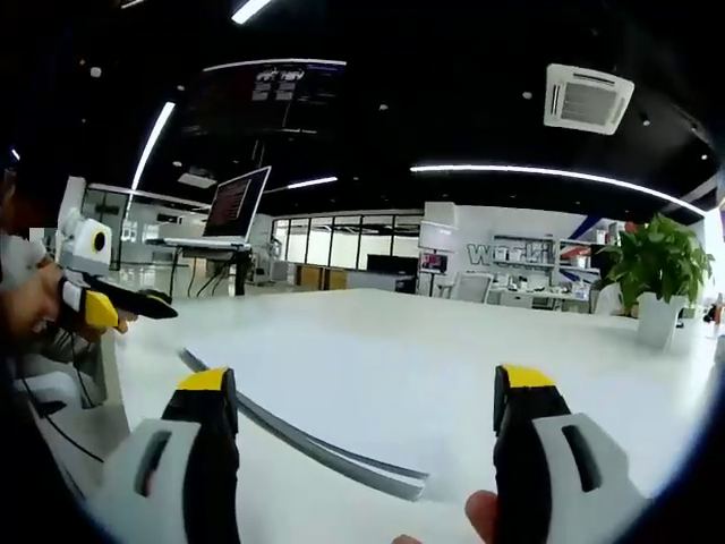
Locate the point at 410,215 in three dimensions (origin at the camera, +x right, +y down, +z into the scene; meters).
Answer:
(1.172, -1.297, 5.723)

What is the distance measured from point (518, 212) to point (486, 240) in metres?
1.00

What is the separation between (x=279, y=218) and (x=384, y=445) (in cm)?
616.9

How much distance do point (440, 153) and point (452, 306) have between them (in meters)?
3.11

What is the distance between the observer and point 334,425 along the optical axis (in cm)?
13.6

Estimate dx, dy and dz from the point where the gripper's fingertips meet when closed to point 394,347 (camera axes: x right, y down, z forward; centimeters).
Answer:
(3.7, 6.4, 21.9)

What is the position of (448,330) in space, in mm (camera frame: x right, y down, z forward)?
(186, 136, 489)

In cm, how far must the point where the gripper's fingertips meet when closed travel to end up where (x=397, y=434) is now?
5.8

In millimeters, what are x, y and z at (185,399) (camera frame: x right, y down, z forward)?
(-71, 52, 64)

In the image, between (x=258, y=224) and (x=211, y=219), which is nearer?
(x=211, y=219)

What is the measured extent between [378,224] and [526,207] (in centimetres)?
356.8

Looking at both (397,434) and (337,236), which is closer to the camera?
(397,434)

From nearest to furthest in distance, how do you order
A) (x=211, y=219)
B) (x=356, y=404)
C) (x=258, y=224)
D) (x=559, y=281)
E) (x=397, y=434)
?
1. (x=397, y=434)
2. (x=356, y=404)
3. (x=211, y=219)
4. (x=559, y=281)
5. (x=258, y=224)

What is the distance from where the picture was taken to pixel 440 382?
22.6 cm

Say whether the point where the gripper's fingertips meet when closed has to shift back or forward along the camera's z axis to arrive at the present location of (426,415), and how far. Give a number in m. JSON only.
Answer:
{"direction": "forward", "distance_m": 0.031}

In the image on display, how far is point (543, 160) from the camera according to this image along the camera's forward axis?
252.9cm

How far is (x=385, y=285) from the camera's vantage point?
503.4 cm

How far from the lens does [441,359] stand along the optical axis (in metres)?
0.30

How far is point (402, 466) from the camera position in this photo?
0.10 metres

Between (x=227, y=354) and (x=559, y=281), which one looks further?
(x=559, y=281)

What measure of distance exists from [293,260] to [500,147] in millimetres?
5021

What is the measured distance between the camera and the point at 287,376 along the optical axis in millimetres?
203

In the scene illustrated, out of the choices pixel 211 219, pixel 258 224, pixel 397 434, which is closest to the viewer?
pixel 397 434

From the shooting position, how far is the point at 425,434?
13.1cm

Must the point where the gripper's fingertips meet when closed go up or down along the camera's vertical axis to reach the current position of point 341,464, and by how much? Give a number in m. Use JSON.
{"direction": "down", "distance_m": 0.063}

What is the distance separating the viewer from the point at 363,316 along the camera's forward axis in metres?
0.57

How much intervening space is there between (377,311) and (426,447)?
550 millimetres
